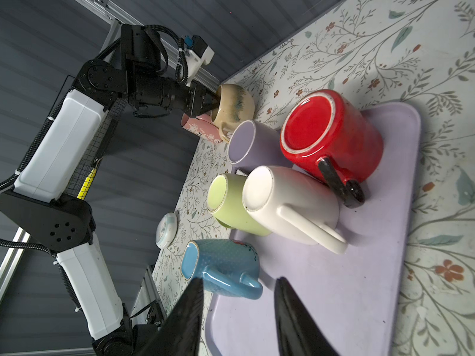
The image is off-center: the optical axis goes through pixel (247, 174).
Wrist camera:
[request] Give the 3D coordinates of the handle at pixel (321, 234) relative to the camera origin, in centimeters, with the axis convention x forward, y left, z up.
[reply] (19.7, -8.2, -5.6)
[request] Give the small pale lid's coordinates in the camera frame, in centimeters, with axes x forward, y left, z up.
[reply] (62.8, 22.5, -15.9)
